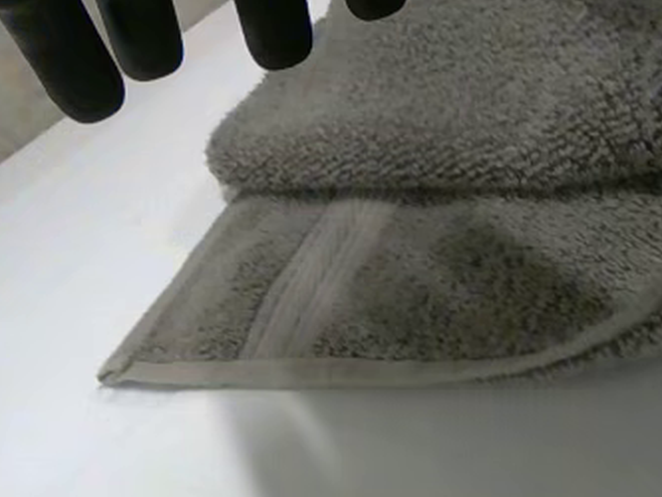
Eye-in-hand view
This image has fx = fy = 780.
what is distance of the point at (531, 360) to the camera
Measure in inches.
7.2 in
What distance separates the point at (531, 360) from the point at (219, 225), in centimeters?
17.5 cm
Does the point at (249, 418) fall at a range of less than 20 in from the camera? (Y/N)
Y
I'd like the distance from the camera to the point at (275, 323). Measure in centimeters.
24.6 cm
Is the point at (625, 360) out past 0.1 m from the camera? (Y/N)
Y
